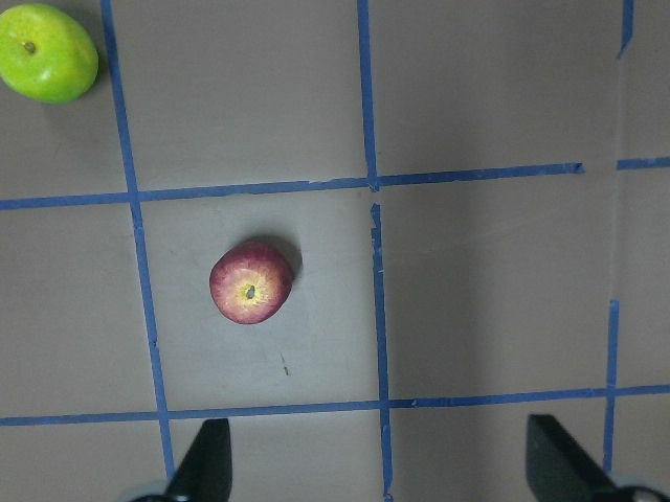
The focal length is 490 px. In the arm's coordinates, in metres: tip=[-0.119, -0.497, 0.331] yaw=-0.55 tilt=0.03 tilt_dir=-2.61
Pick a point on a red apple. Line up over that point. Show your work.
Red apple: pixel (252, 283)
Where the gripper would land: (356, 263)
Offset right in the image ≈ -0.095 m
Offset up in the image ≈ -0.008 m
Image right, in the arm's axes = (cos(yaw), sin(yaw)) = (cos(-0.55), sin(-0.55)) = (0.853, -0.523)
Image up, in the arm's axes = (-sin(yaw), cos(yaw)) = (0.523, 0.853)
Move = offset right * image right + offset up * image up = -0.095 * (0.853, -0.523) + (-0.008) * (0.523, 0.853) = (-0.085, 0.043) m
Target = tip + move = (-0.119, -0.497) + (-0.085, 0.043) = (-0.204, -0.454) m
Distance to move = sqrt((-0.085)^2 + 0.043^2) = 0.095 m
Lined up before moving (within 0.02 m)? 0.095 >= 0.02, so no
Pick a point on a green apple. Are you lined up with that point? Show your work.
Green apple: pixel (48, 53)
Where the gripper would land: (356, 263)
Offset right in the image ≈ -0.258 m
Offset up in the image ≈ 0.194 m
Image right, in the arm's axes = (cos(yaw), sin(yaw)) = (cos(-0.55), sin(-0.55)) = (0.853, -0.523)
Image up, in the arm's axes = (-sin(yaw), cos(yaw)) = (0.523, 0.853)
Move = offset right * image right + offset up * image up = -0.258 * (0.853, -0.523) + 0.194 * (0.523, 0.853) = (-0.119, 0.300) m
Target = tip + move = (-0.119, -0.497) + (-0.119, 0.300) = (-0.238, -0.197) m
Distance to move = sqrt((-0.119)^2 + 0.300^2) = 0.323 m
Lined up (within 0.02 m)? 0.323 >= 0.02, so no
